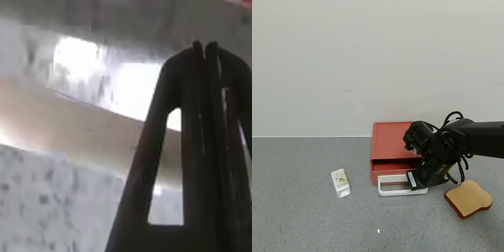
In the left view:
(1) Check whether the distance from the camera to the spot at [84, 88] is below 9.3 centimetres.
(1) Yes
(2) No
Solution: 2
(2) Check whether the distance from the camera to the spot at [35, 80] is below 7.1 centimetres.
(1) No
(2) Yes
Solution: 1
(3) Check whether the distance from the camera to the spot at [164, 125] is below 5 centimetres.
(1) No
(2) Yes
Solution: 1
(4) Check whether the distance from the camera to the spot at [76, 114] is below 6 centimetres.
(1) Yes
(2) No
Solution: 2
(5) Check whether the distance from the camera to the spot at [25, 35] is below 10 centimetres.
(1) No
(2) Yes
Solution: 1
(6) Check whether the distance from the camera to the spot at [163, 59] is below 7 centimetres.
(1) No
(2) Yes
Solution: 1
